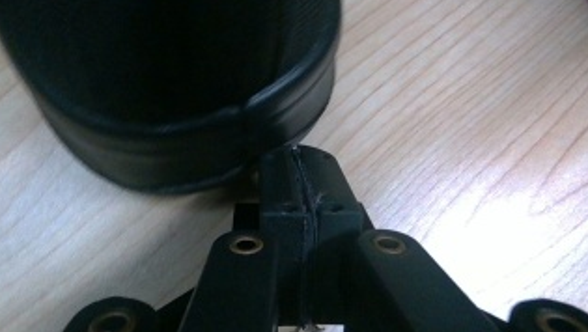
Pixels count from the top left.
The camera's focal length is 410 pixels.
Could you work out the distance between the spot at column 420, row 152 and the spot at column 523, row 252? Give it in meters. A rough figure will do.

Approx. 0.04 meters.

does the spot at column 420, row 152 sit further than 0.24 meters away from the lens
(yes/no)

No.

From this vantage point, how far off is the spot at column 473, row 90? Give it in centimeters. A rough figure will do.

Approx. 13 centimeters.

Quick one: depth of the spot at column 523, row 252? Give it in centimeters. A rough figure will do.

Approx. 12 centimeters.

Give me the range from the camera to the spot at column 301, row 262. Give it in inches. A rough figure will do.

Approx. 3 inches.

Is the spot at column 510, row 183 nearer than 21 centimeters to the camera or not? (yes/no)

Yes.

